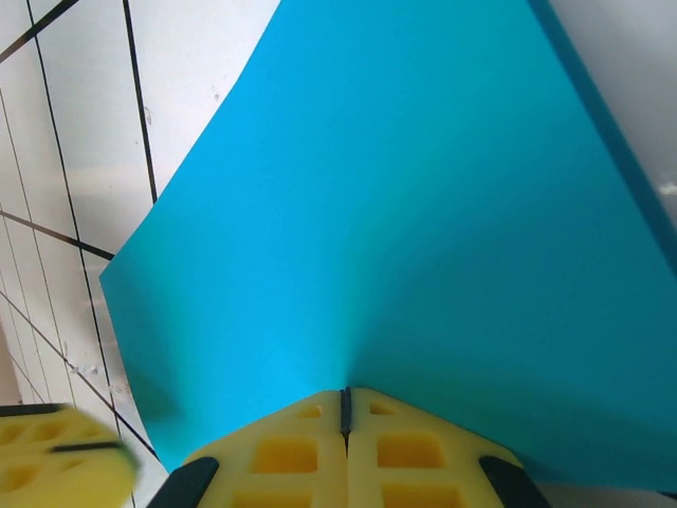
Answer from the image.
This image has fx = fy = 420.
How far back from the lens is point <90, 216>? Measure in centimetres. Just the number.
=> 19.3
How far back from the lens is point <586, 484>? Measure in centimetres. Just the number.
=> 6.1
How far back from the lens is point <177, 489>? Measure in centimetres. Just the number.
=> 5.7
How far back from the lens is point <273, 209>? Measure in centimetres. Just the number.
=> 9.6
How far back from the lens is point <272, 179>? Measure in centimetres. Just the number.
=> 9.4
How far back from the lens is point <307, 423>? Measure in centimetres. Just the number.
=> 7.4
